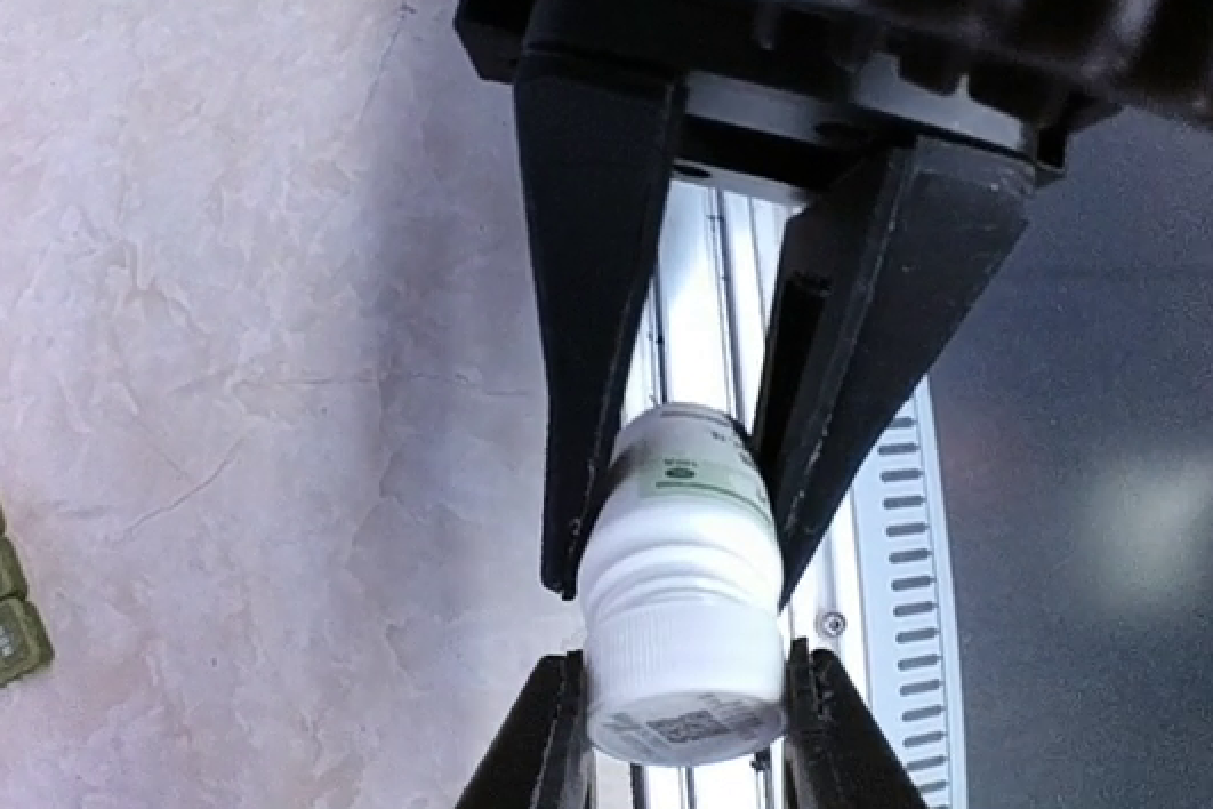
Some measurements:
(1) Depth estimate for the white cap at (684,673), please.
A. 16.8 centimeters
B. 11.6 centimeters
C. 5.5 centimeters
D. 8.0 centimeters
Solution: D
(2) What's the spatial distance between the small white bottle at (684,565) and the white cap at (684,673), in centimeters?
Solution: 1.5 centimeters
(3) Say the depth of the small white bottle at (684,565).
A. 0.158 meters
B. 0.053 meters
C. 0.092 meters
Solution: C
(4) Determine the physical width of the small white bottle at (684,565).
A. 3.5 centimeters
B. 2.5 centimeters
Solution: B
